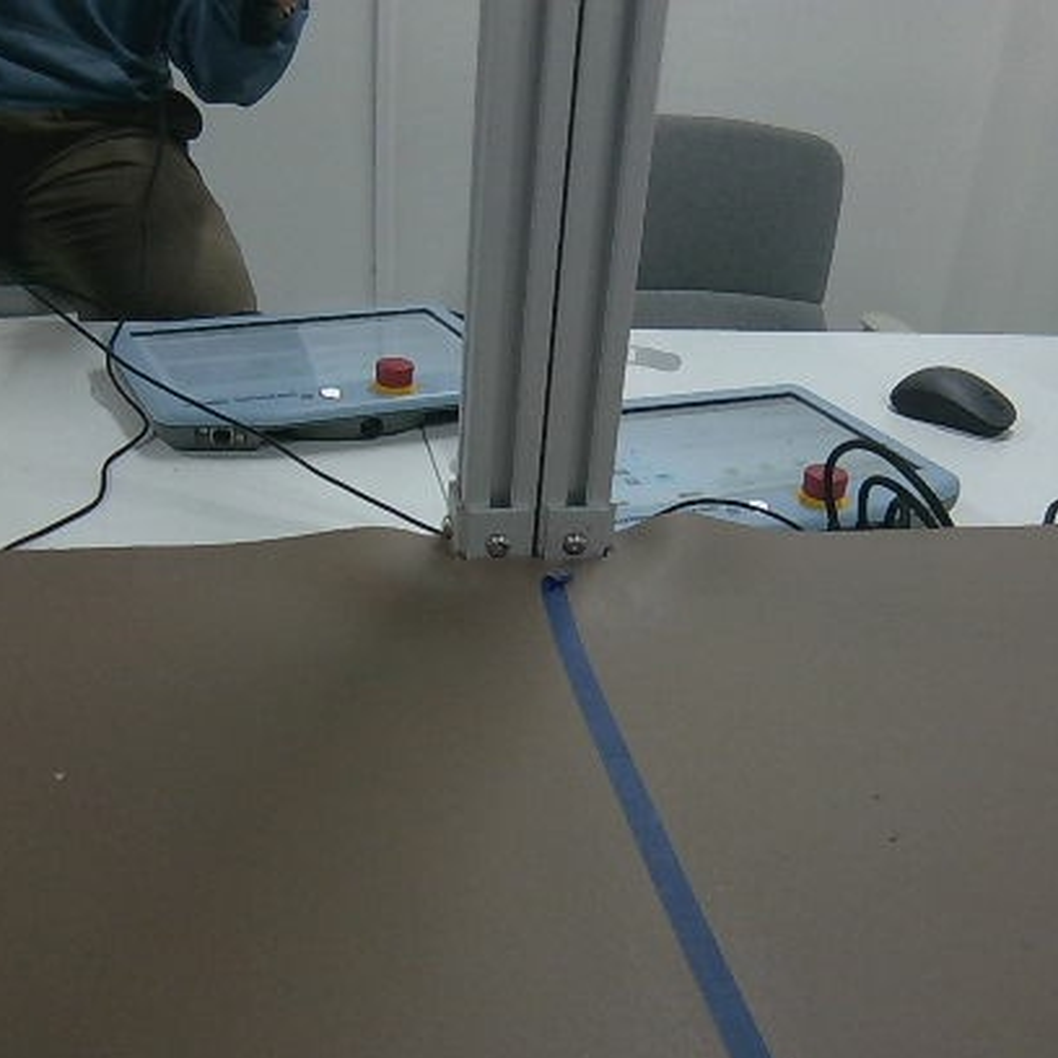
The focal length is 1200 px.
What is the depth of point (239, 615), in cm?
44.6
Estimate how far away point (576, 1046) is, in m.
0.284
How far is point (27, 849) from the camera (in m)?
0.330
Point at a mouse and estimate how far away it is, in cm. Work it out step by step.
Position in the image: (958, 400)
Edges: (899, 383), (1014, 414)
Span in the image = sqrt((1014 - 899)^2 + (414 - 383)^2) = 119 px
True span ≈ 9.7 cm
Distance from the camera = focal length * true span / span in the image = 1200 * 9.7 / 119 = 97.8 cm
